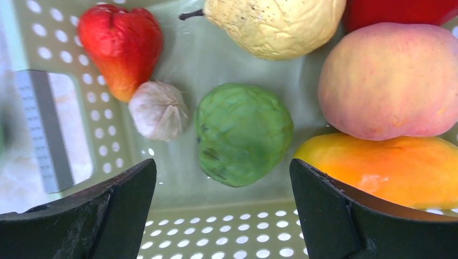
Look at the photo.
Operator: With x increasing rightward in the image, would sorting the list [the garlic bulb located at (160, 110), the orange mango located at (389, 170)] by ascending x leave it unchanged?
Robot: yes
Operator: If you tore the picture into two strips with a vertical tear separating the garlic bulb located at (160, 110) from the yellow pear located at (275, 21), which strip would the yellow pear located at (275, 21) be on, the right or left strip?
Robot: right
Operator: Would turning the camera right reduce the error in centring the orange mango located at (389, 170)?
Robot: yes
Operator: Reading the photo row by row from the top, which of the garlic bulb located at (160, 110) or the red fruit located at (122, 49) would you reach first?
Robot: the red fruit
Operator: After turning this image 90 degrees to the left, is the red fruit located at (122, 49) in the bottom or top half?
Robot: bottom
